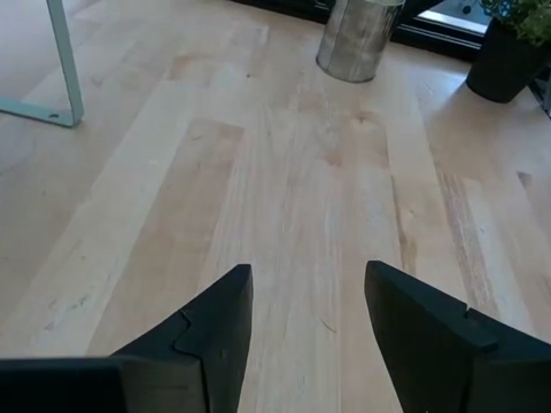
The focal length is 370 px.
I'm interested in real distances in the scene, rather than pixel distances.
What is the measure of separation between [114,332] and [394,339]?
17.3cm

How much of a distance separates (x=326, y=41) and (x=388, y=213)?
0.244m

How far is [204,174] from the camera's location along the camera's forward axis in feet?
0.988

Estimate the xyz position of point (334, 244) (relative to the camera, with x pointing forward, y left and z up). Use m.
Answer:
(0.279, -0.044, -0.029)

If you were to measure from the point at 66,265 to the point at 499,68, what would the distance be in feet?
1.679

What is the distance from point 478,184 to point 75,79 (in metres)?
0.370

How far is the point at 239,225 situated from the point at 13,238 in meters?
0.146

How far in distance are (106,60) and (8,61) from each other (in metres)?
0.087

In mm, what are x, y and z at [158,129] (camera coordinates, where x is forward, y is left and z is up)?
(328, 103, 69)

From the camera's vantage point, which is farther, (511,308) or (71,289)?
(511,308)

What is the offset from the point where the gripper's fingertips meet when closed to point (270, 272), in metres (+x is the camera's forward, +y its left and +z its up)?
(0.142, 0.013, -0.024)

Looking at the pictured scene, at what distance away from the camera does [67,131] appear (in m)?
0.304

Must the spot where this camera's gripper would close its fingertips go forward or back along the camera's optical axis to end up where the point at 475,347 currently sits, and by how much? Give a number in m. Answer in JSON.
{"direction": "back", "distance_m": 0.050}

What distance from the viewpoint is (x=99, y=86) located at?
352 millimetres

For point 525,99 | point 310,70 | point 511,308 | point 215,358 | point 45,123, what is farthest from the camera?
point 525,99

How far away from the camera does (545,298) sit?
0.283 metres

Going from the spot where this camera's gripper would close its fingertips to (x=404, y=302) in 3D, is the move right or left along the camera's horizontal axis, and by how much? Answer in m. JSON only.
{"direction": "right", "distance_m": 0.019}

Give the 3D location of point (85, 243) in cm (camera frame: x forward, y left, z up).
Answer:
(24.0, 12.4, -2.4)

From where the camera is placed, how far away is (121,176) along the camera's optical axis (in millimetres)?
284

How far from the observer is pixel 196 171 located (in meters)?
0.302

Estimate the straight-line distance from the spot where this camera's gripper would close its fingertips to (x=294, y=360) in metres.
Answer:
0.127

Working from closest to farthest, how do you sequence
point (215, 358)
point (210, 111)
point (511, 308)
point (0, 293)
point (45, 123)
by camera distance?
point (215, 358)
point (0, 293)
point (511, 308)
point (45, 123)
point (210, 111)

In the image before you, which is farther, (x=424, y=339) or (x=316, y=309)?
(x=316, y=309)

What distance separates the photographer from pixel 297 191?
0.309 metres

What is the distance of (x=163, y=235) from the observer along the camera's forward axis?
0.255m

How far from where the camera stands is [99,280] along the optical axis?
0.737 ft

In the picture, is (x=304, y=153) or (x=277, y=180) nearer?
(x=277, y=180)
